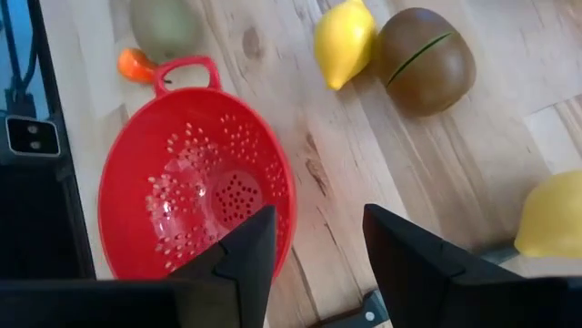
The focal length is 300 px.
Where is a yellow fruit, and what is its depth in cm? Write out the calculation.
Position in the image: (346, 25)
Endpoints: (316, 58), (374, 28)
Span in pixels = √((374 − 316)² + (58 − 28)²) = 65 px
True span ≈ 4.2 cm
Distance from the camera = focal length × true span / span in pixels = 300 × 4.2 / 65 = 19.4 cm
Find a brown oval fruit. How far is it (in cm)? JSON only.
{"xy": [423, 60], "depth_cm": 16.6}
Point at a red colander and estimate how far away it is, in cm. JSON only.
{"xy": [196, 169], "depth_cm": 23.8}
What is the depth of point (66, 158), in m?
0.327
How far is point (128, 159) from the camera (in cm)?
21.6
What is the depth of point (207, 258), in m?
0.066
